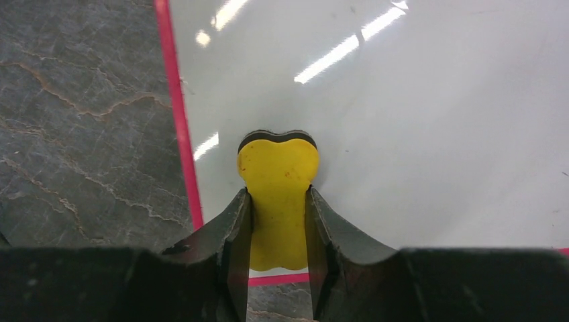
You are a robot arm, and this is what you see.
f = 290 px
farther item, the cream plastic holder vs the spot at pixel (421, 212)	Not in frame.
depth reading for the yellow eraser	14 centimetres.
